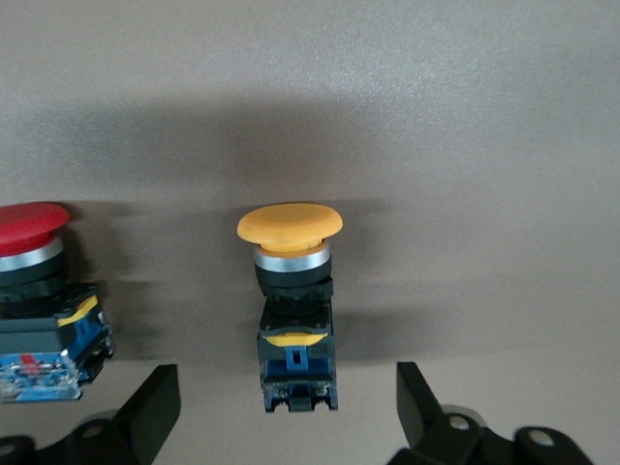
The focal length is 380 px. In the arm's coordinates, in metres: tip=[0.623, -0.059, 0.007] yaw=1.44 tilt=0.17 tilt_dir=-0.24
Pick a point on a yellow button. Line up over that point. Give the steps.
Yellow button: at (283, 227)
Going straight down, the gripper lands at: (287, 370)
Offset right in the image ≈ 0.001 m
Offset up in the image ≈ 0.068 m
Image right, in the arm's axes = (cos(yaw), sin(yaw)) = (cos(1.44), sin(1.44)) = (0.130, 0.991)
Image up, in the arm's axes = (-sin(yaw), cos(yaw)) = (-0.991, 0.130)
Move = offset right × image right + offset up × image up = 0.001 × (0.130, 0.991) + 0.068 × (-0.991, 0.130) = (-0.067, 0.010) m
New position = tip + move = (0.623, -0.059) + (-0.067, 0.010) = (0.556, -0.049) m
Length of the move = √((-0.067)² + 0.010²) = 0.068 m
Lined up already (within 0.02 m)? 0.068 ≥ 0.02, so no
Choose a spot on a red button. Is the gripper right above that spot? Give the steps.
Red button: at (26, 223)
Going straight down, the gripper lands at: (287, 370)
Offset right in the image ≈ -0.095 m
Offset up in the image ≈ 0.069 m
Image right, in the arm's axes = (cos(yaw), sin(yaw)) = (cos(1.44), sin(1.44)) = (0.130, 0.991)
Image up, in the arm's axes = (-sin(yaw), cos(yaw)) = (-0.991, 0.130)
Move = offset right × image right + offset up × image up = -0.095 × (0.130, 0.991) + 0.069 × (-0.991, 0.130) = (-0.081, -0.085) m
New position = tip + move = (0.623, -0.059) + (-0.081, -0.085) = (0.542, -0.144) m
Length of the move = √((-0.081)² + (-0.085)²) = 0.117 m
Lined up (within 0.02 m)? 0.117 ≥ 0.02, so no
